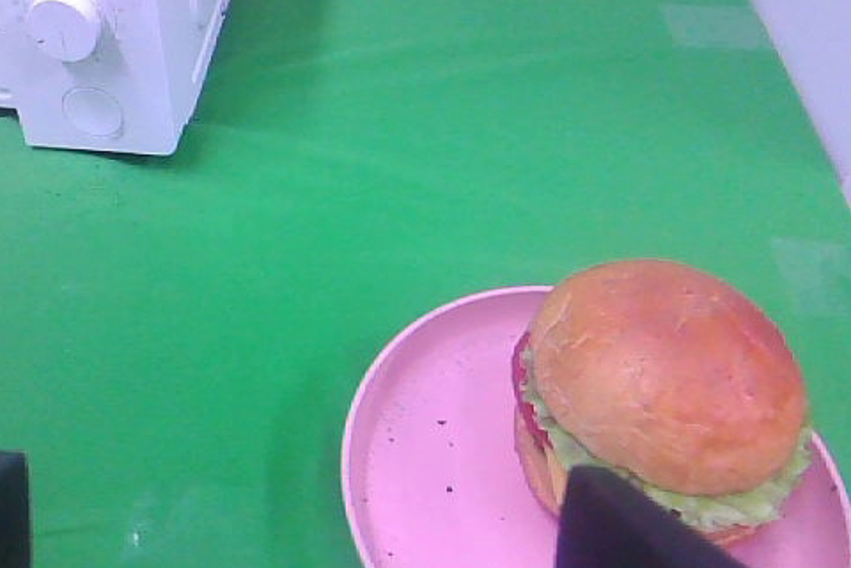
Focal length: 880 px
1. Compute the distance along the gripper's forward axis from the finger tips to the burger at x=662, y=391.
20.2 centimeters.
2. Which way is the burger at x=662, y=391 from the fingertips, left or right, and how far?
14.2 centimeters right.
3. How far away from the fingertips is the pink plate at x=447, y=515?
29.8 centimeters.
